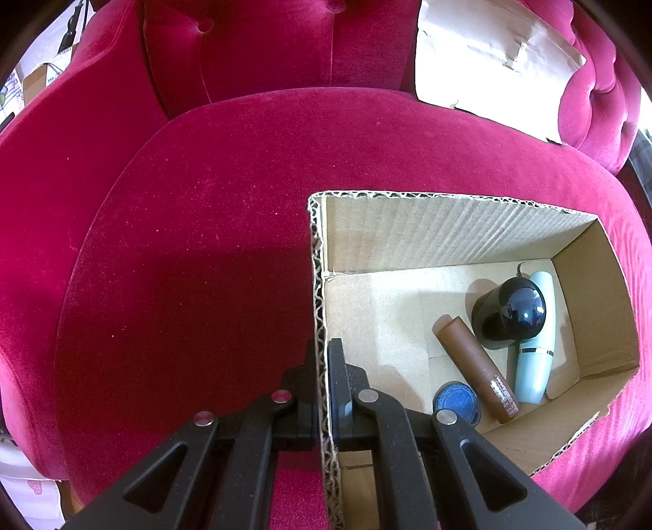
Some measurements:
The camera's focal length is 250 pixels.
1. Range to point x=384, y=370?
6.2 in.
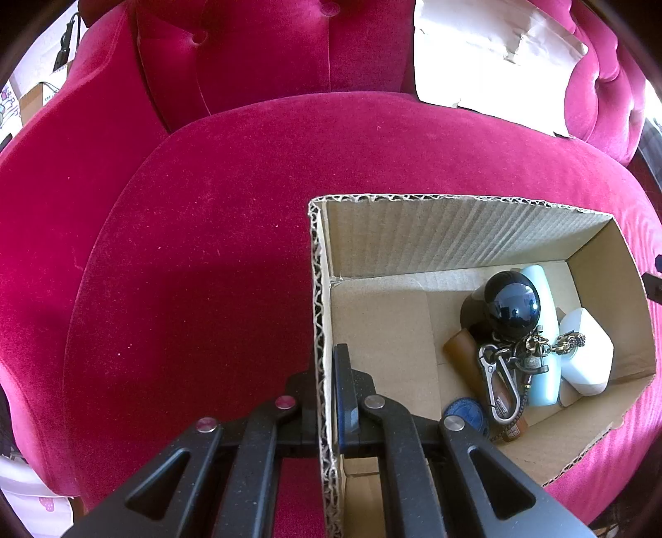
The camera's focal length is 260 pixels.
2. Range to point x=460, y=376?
5.5 in.
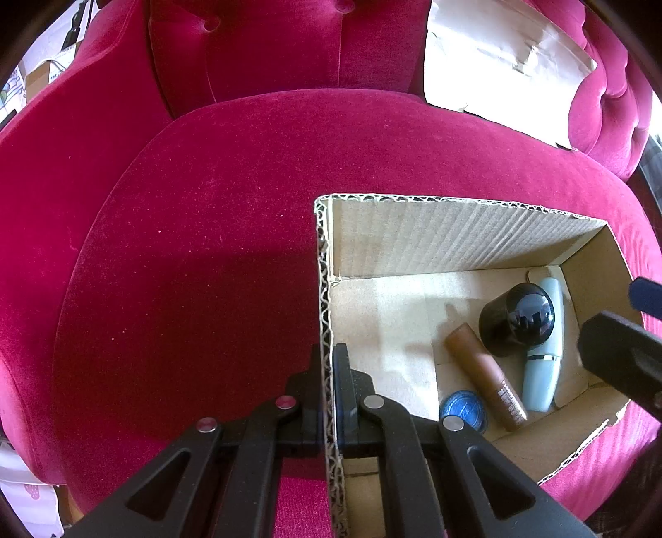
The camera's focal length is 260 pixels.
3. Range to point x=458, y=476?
1.8 in.
